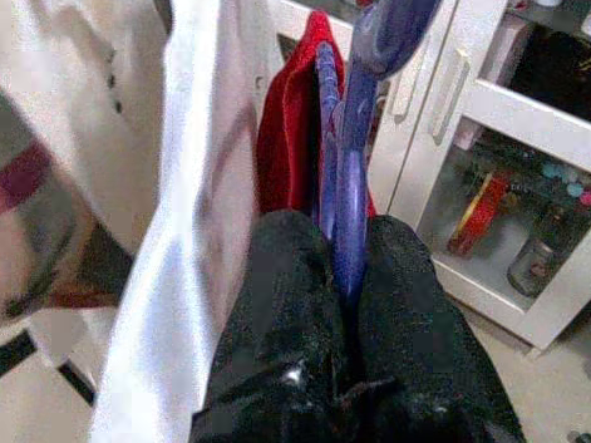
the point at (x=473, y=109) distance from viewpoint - 30.9 in.
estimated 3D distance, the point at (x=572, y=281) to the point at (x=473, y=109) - 13.7 in.
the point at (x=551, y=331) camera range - 37.8 in.
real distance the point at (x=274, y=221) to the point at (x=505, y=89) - 30.1 in.
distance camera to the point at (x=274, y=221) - 3.3 in.
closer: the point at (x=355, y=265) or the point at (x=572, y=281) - The point at (x=355, y=265).
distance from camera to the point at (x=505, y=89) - 29.6 in.
